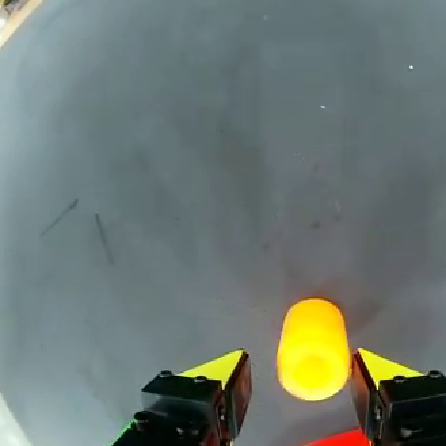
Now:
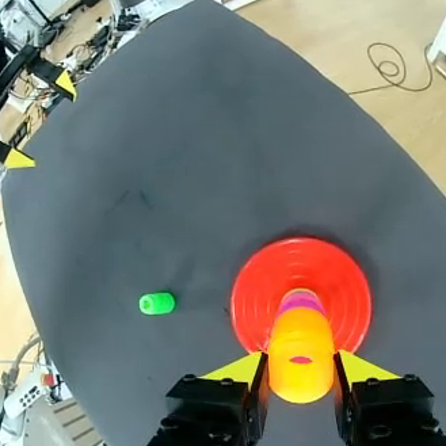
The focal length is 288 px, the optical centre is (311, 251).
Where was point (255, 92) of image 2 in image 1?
[417, 40]
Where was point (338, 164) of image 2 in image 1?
out of view
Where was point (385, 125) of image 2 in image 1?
out of view
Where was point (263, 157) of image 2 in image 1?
[407, 230]
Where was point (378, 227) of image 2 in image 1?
out of view
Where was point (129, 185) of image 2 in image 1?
[74, 177]
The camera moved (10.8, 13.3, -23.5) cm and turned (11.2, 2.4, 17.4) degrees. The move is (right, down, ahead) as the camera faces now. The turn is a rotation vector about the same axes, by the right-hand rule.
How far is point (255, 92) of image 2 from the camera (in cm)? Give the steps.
In image 1: (417, 40)
Lens distortion: too large to triangulate
Depth ~ 39.3 cm
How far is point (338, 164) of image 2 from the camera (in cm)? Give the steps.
In image 1: out of view, so can't triangulate
Depth ~ 37.8 cm
